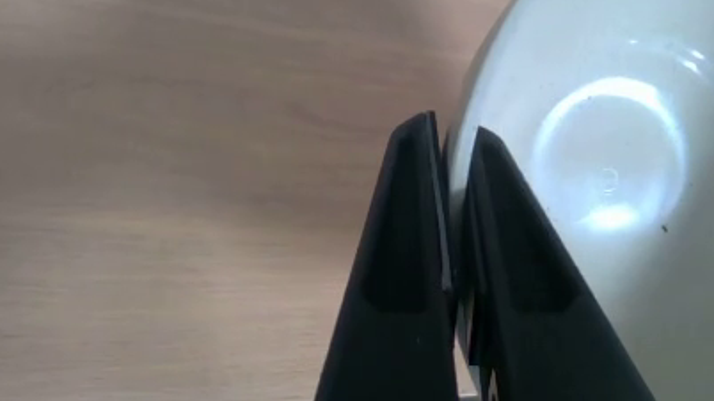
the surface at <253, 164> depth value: 23.5 cm
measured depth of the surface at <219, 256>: 22.3 cm
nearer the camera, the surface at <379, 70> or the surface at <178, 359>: The surface at <178, 359>
